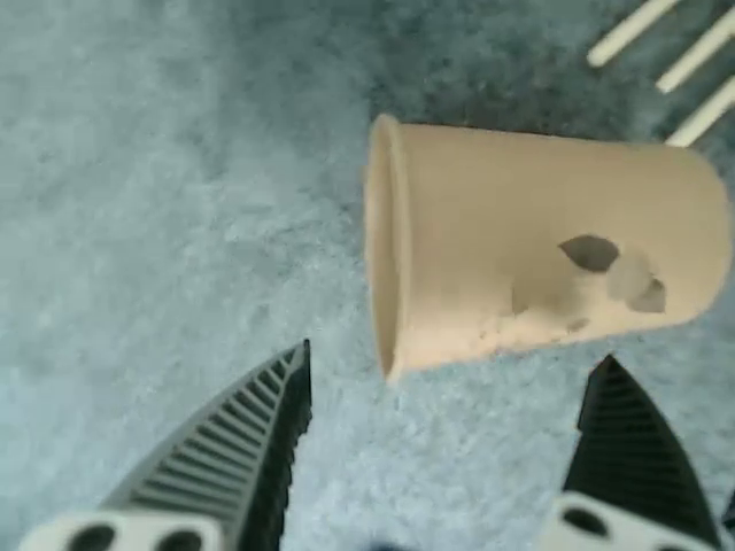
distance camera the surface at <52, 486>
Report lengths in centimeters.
Estimated at 23.7 cm.
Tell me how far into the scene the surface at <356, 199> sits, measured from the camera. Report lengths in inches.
I'd say 7.2 in.
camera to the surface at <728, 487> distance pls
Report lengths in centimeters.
It's 25.8 cm away.
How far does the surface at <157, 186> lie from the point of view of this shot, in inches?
6.9 in.
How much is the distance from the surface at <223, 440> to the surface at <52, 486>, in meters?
It comes to 0.196 m.
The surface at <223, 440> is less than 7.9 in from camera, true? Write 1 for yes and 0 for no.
1
